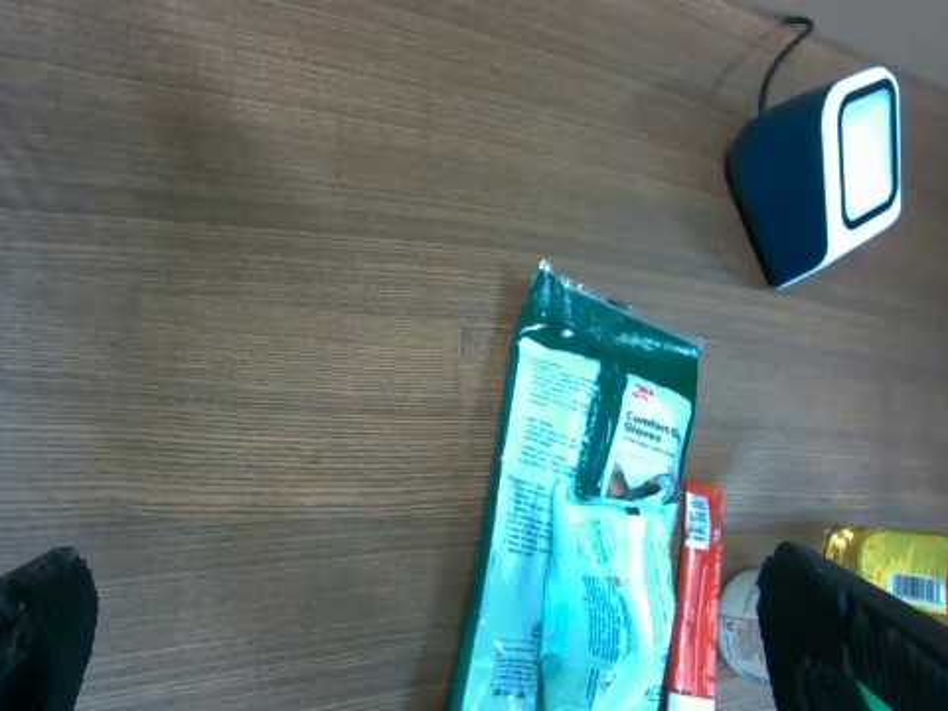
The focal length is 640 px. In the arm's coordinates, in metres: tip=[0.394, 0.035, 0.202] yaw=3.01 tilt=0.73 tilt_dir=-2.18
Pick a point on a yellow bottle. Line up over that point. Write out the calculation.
Yellow bottle: at (925, 565)
Going straight down, the gripper lands at: (244, 509)
Gap right in the picture ≈ 0.399 m
Gap up in the picture ≈ -0.037 m
Picture right, in the arm's axes = (cos(yaw), sin(yaw)) = (cos(3.01), sin(3.01)) = (-0.991, 0.131)
Picture up, in the arm's axes = (-sin(yaw), cos(yaw)) = (-0.131, -0.991)
Move = gap right * picture right + gap up * picture up = 0.399 * (-0.991, 0.131) + (-0.037) * (-0.131, -0.991) = (-0.391, 0.089) m
New position = tip + move = (0.394, 0.035) + (-0.391, 0.089) = (0.003, 0.124) m
Length of the move = sqrt((-0.391)^2 + 0.089^2) = 0.401 m
Lined up before the move (within 0.02 m)? 0.401 >= 0.02, so no
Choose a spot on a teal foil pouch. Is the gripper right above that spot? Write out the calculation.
Teal foil pouch: at (605, 372)
Going straight down, the gripper lands at: (244, 509)
Gap right in the picture ≈ 0.196 m
Gap up in the picture ≈ 0.075 m
Picture right, in the arm's axes = (cos(yaw), sin(yaw)) = (cos(3.01), sin(3.01)) = (-0.991, 0.131)
Picture up, in the arm's axes = (-sin(yaw), cos(yaw)) = (-0.131, -0.991)
Move = gap right * picture right + gap up * picture up = 0.196 * (-0.991, 0.131) + 0.075 * (-0.131, -0.991) = (-0.204, -0.049) m
New position = tip + move = (0.394, 0.035) + (-0.204, -0.049) = (0.190, -0.014) m
Length of the move = sqrt((-0.204)^2 + (-0.049)^2) = 0.210 m
Lined up (within 0.02 m)? 0.210 >= 0.02, so no
